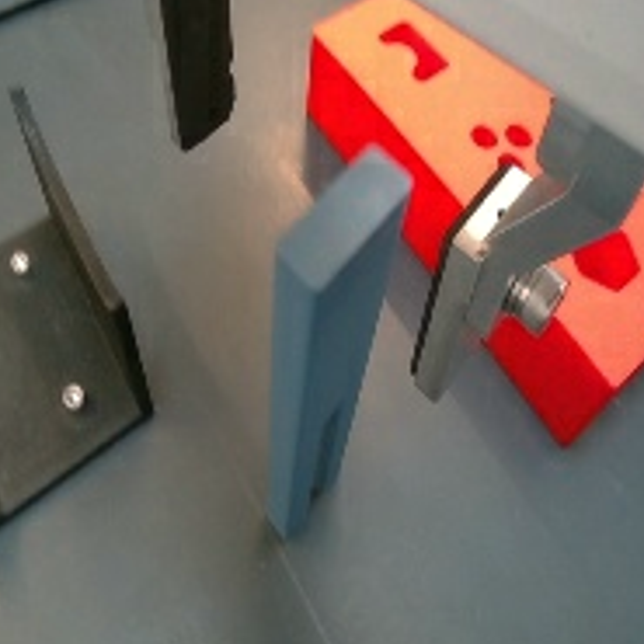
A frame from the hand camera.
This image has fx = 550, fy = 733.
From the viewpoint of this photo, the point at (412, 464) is 0.28 m away.
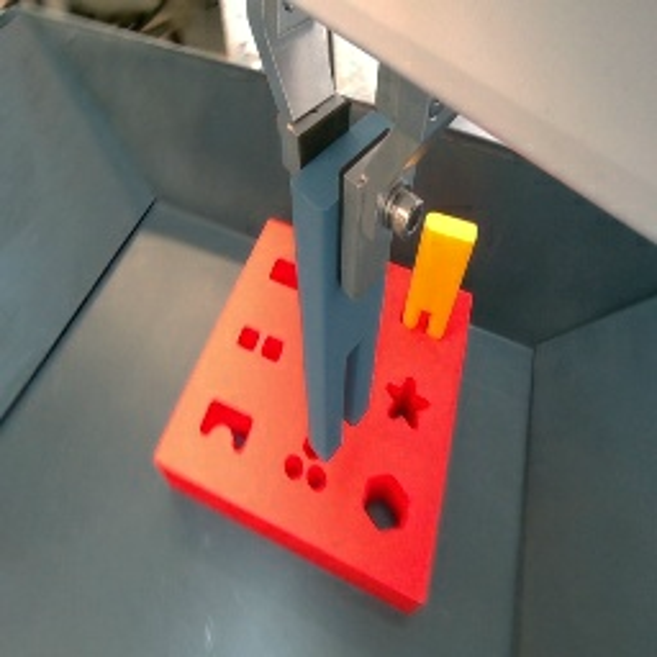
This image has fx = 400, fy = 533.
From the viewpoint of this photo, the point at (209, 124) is 0.45 m away.
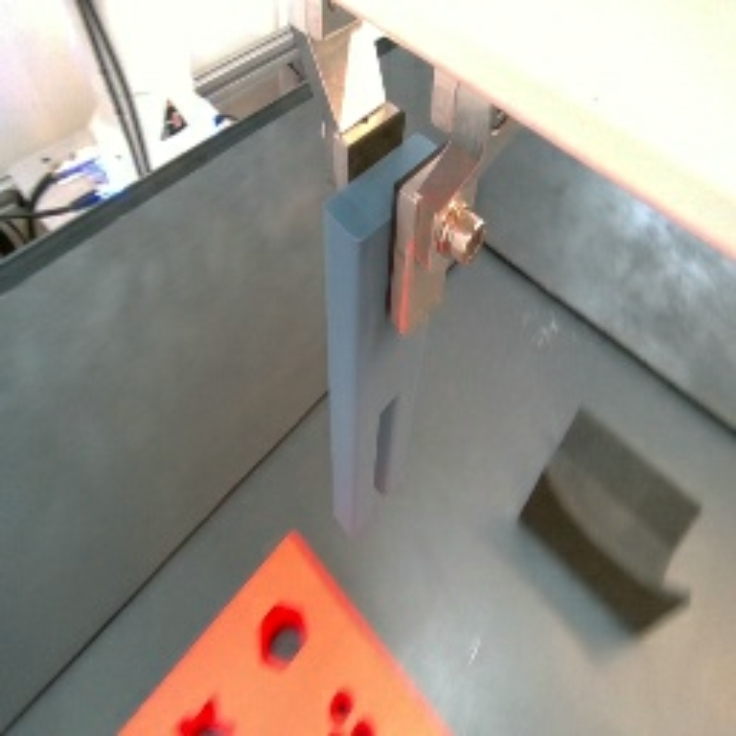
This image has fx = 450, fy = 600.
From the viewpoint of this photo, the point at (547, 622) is 0.39 m away.
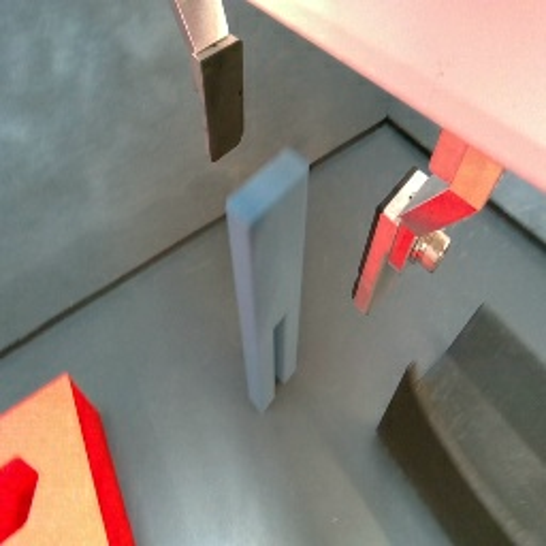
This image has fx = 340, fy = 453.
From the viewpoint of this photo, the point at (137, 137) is 0.31 m away.
